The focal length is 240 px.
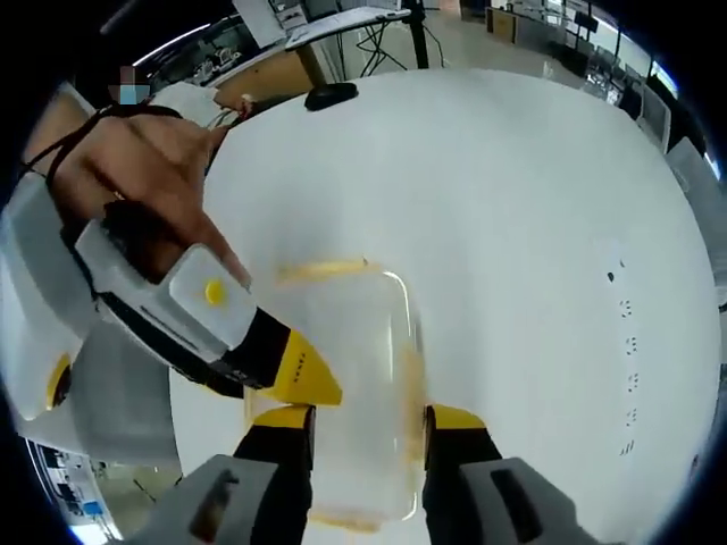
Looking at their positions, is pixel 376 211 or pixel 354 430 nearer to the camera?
pixel 354 430

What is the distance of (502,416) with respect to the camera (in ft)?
0.523

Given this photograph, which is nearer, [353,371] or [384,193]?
[353,371]

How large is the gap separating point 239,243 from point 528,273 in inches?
13.15

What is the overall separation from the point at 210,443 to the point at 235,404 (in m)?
0.082

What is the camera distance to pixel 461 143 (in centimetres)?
24.8

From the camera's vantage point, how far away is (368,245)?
9.12 inches

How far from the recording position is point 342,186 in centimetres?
26.2

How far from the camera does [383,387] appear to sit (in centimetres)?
19.1

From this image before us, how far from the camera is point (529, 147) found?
0.226 metres

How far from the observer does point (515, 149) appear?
0.229 metres

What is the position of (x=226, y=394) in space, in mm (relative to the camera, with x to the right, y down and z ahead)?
(-90, 67, 126)

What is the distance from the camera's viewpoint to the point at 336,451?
0.182 meters

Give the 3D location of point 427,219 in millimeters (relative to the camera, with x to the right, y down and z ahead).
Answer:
(62, -71, 226)

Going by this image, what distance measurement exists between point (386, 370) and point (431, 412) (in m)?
0.105

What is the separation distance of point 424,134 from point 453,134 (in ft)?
0.133

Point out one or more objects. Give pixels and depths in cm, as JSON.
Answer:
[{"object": "yellow latch", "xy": [324, 270], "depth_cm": 23.5}]

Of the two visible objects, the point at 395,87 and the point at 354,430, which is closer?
the point at 354,430
